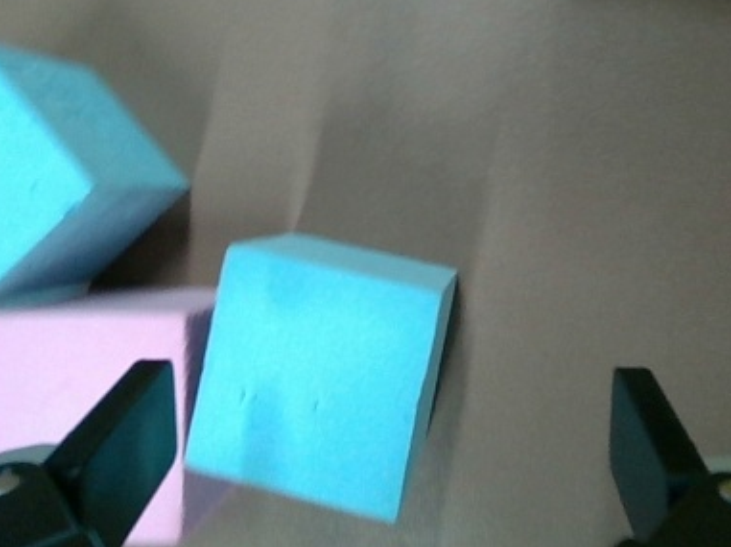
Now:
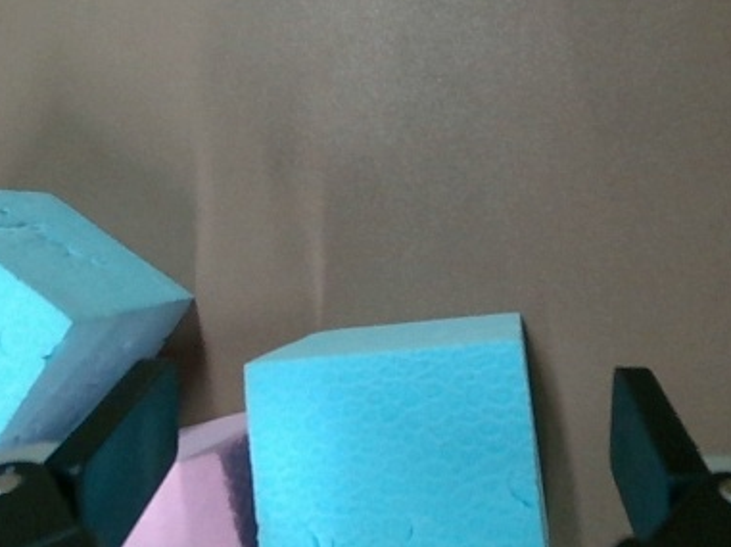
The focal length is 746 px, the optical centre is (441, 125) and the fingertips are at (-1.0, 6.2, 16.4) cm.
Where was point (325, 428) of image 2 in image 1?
[274, 314]
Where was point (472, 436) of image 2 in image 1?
[385, 353]
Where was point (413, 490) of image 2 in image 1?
[327, 378]
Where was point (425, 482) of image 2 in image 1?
[338, 375]
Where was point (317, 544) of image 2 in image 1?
[243, 395]
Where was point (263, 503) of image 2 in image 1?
[212, 355]
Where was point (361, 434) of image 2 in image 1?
[301, 327]
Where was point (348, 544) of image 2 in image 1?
[266, 401]
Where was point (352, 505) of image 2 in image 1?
[276, 376]
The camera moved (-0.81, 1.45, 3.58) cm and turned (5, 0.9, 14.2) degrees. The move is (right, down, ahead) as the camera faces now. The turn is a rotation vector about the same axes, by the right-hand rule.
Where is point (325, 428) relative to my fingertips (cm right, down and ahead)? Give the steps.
In image 1: (274, 314)
Lens distortion: small
Without the rotation = (274, 314) rotated by (-5, -0.9, -14.2) degrees = (318, 423)
Parallax in x = 318 - 325 = -7 px, too small to triangulate
Depth by eye ≈ 15.3 cm
Right of the camera = (x - centre x) * depth / focal length = (325 - 441) * 15.3 / 746 = -2.4 cm
Down from the camera = (y - centre y) * depth / focal length = (428 - 125) * 15.3 / 746 = 6.2 cm
From the fingertips = (right, down, depth) - fingertips = (-2.4, 6.2, 15.3) - (-1.0, 6.2, 16.4) = (-1.4, 0.0, -1.1) cm
If I closed now, would that point be between the fingertips? yes
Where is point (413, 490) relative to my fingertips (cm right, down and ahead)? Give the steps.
In image 1: (327, 378)
Lens distortion: small
Without the rotation = (327, 378) rotated by (-5, -0.9, -14.2) degrees = (387, 476)
Parallax in x = 387 - 413 = -26 px
Pixels from centre = 387 - 441 = -54 px
Depth = (focal length * move right - pixels from centre * move ahead) / parallax = (746 * (-0.81) - (-54) * 3.58) / (-26) = (-604.26 - (-193.32)) / (-26) = -410.94 / (-26) = 15.8 cm
Right of the camera = (x - centre x) * depth / focal length = (413 - 441) * 15.8 / 746 = -0.6 cm
Down from the camera = (y - centre y) * depth / focal length = (490 - 125) * 15.8 / 746 = 7.7 cm
From the fingertips = (right, down, depth) - fingertips = (-0.6, 7.7, 15.8) - (-1.0, 6.2, 16.4) = (0.4, 1.5, -0.6) cm
If I closed now, would that point be between the fingertips? maybe
